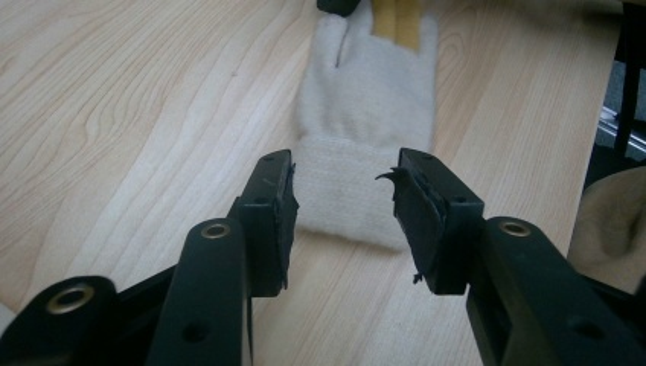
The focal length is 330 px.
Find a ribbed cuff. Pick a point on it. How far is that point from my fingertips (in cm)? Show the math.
Where the fingertips would meet: pixel (353, 202), depth ≈ 11.2 cm
Ribbed cuff: pixel (346, 189), depth ≈ 17.5 cm
Forward = object depth - fingertip depth = 17.5 - 11.2 = 6.3 cm
Right of the fingertips ≈ 0.3 cm
Down from the fingertips ≈ -0.3 cm
Distance = sqrt(forward^2 + right^2 + down^2) = sqrt(6.3^2 + 0.3^2 + (-0.3)^2) = 6.3 cm
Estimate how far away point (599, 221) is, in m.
0.235
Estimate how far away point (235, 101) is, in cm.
21.0
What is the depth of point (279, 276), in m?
0.083
